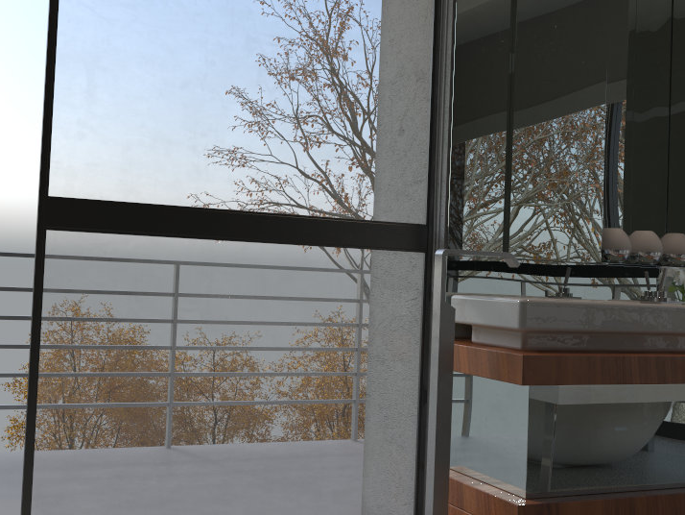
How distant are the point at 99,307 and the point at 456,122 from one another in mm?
2654

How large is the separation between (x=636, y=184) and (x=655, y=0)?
0.75 meters

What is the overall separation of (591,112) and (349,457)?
499 centimetres

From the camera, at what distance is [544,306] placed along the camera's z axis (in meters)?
2.44

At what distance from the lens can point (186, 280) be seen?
4.72 meters

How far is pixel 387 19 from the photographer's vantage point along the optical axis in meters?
7.50

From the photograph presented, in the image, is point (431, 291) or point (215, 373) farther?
point (215, 373)

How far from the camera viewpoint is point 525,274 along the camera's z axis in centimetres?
291

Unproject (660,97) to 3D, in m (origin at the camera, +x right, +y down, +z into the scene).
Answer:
(1.27, -0.64, 3.49)

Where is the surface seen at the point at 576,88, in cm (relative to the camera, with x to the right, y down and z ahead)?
(81, -58, 299)

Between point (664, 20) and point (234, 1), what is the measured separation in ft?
8.08

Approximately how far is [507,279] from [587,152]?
0.55 m

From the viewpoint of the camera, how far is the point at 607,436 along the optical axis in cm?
252

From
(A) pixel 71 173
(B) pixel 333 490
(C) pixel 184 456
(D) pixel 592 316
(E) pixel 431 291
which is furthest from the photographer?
(C) pixel 184 456

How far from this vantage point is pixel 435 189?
112 inches

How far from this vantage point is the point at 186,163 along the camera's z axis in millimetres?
4815

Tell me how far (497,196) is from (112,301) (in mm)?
2562

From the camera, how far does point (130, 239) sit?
15.5 ft

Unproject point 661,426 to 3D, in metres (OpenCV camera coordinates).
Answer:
(0.95, 0.50, 2.61)

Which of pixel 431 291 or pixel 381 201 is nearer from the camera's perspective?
pixel 431 291

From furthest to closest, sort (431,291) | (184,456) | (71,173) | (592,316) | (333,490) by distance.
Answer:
(184,456)
(333,490)
(71,173)
(431,291)
(592,316)

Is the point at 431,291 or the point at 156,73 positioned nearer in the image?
the point at 431,291

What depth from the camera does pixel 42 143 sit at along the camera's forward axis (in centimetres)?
229
